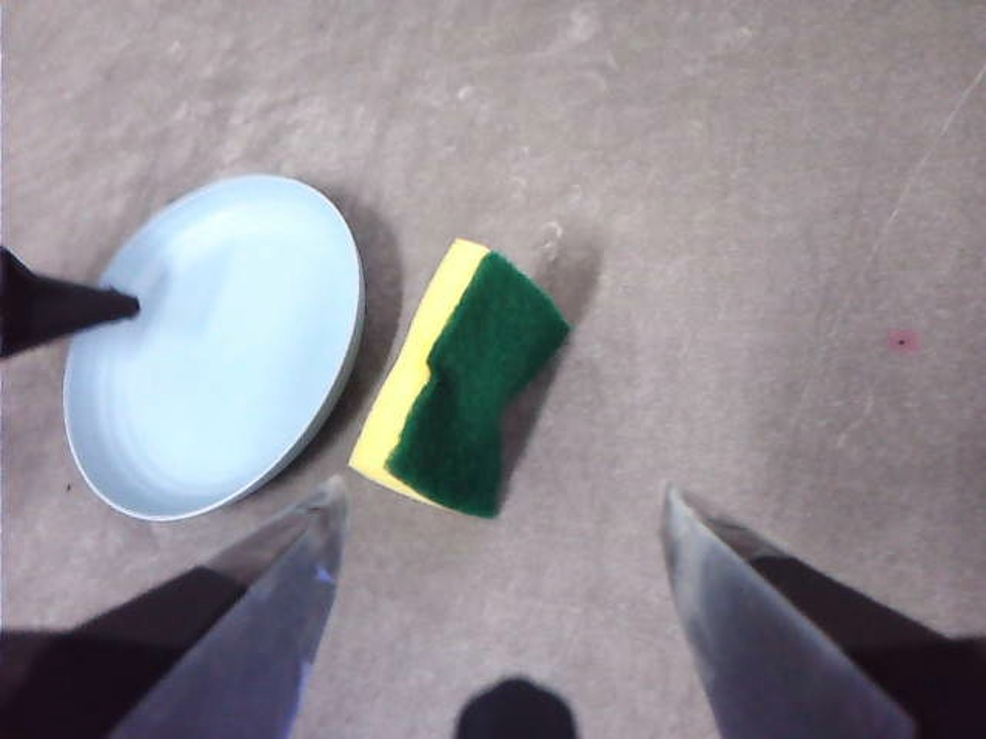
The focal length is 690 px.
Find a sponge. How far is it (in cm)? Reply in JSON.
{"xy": [484, 331], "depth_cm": 28.2}
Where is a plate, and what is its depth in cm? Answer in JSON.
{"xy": [196, 396], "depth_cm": 40.2}
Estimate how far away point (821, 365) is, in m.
0.271
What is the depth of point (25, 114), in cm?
63.6
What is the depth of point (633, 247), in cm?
32.5
